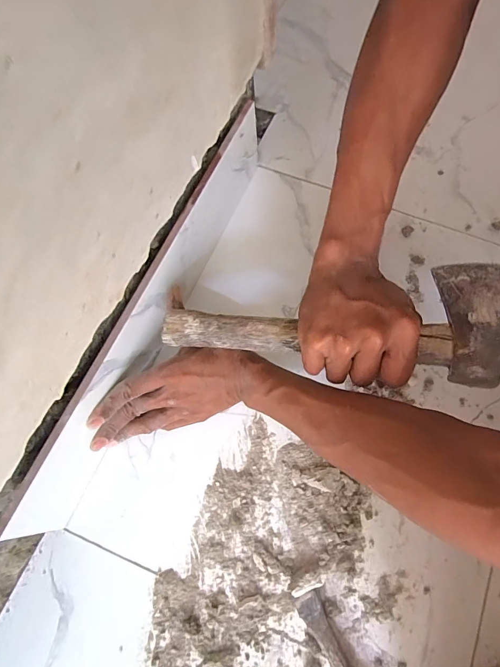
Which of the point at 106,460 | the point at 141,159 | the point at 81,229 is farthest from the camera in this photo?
the point at 106,460

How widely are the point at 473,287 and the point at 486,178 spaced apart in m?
0.308

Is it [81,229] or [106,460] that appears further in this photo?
[106,460]

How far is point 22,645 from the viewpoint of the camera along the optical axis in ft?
1.061

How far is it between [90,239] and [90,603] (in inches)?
12.90

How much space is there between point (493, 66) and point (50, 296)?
2.224 feet

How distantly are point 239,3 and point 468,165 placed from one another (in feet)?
1.138

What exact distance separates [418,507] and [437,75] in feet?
0.985

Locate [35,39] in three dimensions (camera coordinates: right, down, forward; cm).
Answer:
(-10.1, -13.8, 19.3)

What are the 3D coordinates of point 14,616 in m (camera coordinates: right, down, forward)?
(-0.218, 0.263, 0.333)

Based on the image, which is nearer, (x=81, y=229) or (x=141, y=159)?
(x=81, y=229)

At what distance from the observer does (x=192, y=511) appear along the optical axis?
361mm

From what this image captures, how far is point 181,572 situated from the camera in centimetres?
34.0

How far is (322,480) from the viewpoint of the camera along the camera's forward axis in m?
0.356

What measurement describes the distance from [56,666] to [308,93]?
2.450 ft

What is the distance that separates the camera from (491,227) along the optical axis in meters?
0.470

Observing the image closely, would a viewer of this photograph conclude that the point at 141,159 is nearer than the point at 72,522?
Yes

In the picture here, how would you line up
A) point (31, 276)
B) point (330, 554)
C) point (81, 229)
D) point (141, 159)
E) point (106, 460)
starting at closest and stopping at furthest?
point (31, 276) < point (81, 229) < point (141, 159) < point (330, 554) < point (106, 460)

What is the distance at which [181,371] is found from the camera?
0.354 meters

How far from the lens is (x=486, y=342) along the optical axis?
26.3cm

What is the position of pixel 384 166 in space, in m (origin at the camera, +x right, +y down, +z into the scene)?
(0.103, -0.126, 0.286)

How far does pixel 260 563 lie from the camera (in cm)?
33.7

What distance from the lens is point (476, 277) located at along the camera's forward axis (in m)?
0.288
